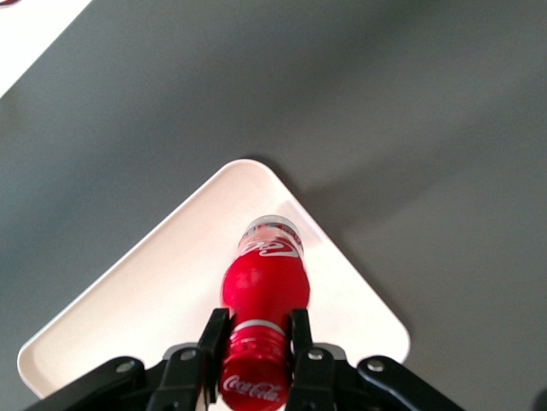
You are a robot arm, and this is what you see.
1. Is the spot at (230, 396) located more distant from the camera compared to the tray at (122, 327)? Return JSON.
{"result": false}
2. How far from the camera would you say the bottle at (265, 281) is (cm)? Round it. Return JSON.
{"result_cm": 16}
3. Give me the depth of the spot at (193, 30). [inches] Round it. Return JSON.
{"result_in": 12}
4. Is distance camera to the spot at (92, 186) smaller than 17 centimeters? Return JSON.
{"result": false}
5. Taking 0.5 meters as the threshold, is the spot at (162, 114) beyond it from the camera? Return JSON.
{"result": false}
